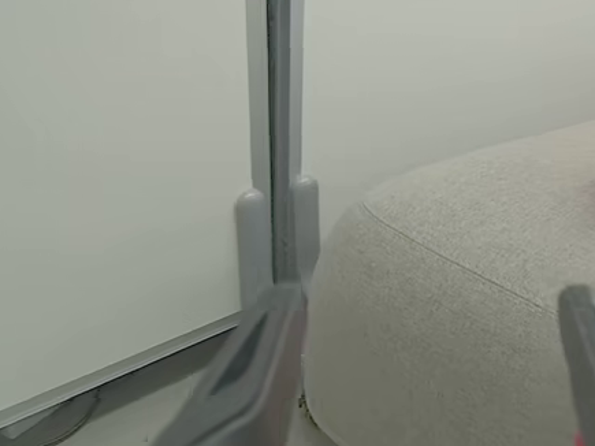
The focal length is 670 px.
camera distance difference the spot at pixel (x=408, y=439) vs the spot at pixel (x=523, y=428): 105 mm.
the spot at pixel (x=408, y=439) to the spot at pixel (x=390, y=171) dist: 500 mm.
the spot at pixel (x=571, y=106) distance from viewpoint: 1157 mm.
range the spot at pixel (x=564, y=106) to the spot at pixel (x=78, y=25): 826 mm.
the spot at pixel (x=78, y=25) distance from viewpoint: 637 mm.
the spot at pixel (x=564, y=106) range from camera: 1140 mm.
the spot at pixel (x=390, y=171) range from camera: 940 mm.
